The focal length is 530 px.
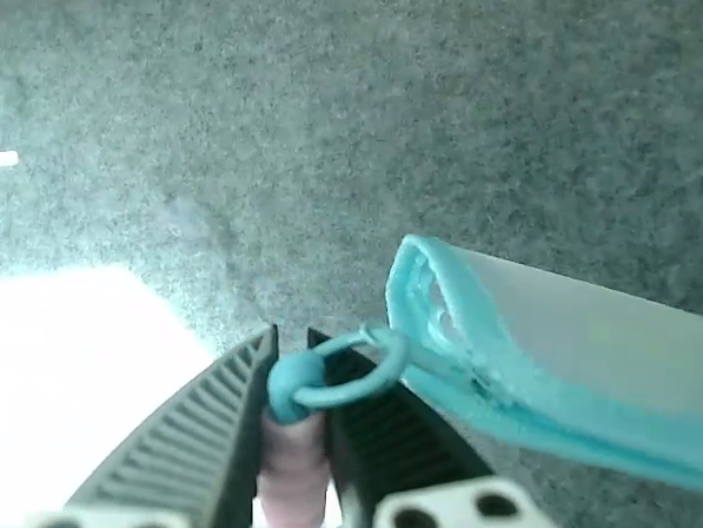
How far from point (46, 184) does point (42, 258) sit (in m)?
0.040

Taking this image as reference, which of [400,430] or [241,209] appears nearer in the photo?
[400,430]

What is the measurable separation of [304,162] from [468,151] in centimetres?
7.7

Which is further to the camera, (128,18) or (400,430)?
(128,18)

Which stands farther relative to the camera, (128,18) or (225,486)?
(128,18)

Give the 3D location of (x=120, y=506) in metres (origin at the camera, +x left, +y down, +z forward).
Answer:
(0.029, 0.031, 0.067)

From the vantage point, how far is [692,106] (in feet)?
0.734

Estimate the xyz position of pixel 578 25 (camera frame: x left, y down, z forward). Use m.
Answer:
(-0.098, -0.103, 0.233)

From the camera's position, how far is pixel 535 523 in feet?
0.206

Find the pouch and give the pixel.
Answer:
(557, 349)

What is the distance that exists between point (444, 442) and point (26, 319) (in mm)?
283

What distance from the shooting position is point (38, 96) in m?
0.289

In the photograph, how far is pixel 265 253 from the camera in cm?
26.2

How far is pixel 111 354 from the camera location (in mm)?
278

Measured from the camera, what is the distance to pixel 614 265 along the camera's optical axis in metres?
0.229

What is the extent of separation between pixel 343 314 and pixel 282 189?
0.224ft

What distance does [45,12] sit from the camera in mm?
290

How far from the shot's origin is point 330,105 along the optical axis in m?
0.256
